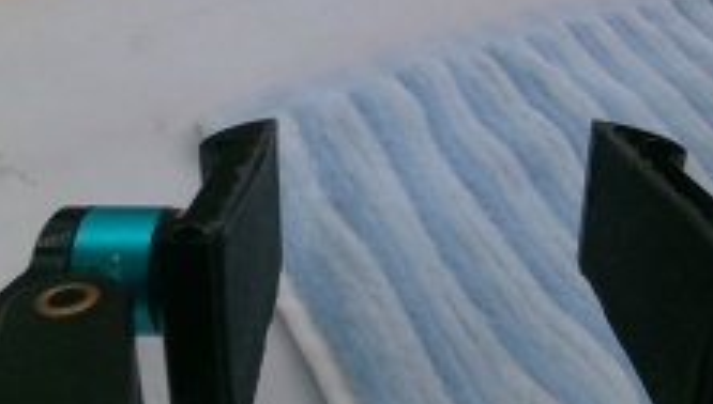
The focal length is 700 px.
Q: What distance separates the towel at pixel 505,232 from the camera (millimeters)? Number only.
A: 185
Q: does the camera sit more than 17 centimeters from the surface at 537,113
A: Yes
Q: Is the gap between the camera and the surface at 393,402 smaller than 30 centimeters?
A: Yes
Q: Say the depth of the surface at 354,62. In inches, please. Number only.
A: 8.3
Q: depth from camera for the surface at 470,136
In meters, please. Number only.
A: 0.203
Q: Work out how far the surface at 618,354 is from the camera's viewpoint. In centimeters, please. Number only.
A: 17.1
